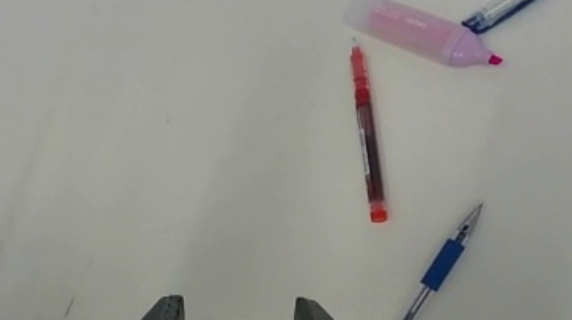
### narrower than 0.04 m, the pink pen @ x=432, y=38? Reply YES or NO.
YES

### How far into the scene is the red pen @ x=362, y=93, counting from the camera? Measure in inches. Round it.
Roughly 15 in from the viewpoint.

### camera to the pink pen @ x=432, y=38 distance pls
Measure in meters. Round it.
0.36 m from the camera.

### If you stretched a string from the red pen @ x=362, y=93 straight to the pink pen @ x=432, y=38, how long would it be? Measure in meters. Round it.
Estimated: 0.05 m.

